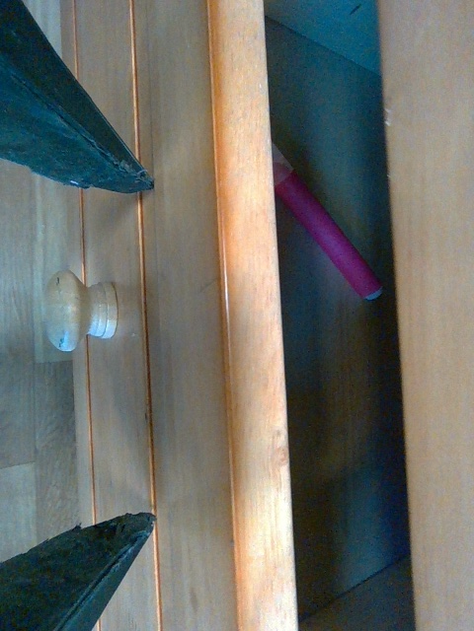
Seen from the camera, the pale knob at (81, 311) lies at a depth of 0.103 m.
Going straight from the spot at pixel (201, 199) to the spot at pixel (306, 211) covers 0.147 m.
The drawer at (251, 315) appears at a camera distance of 0.070 m.
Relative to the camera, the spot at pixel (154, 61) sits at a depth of 0.091 m.
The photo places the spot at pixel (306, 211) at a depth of 0.213 m.
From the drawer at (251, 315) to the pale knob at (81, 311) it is 0.054 m.
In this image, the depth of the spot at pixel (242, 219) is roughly 0.072 m.
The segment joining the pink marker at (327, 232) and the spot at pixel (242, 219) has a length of 0.157 m.
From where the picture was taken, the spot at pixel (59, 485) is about 0.415 m away.
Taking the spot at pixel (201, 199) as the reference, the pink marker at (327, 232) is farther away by 0.140 m.
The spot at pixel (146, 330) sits 0.100 m from the camera.
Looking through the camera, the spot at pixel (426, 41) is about 0.084 m away.
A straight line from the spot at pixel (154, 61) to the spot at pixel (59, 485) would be 0.436 m long.
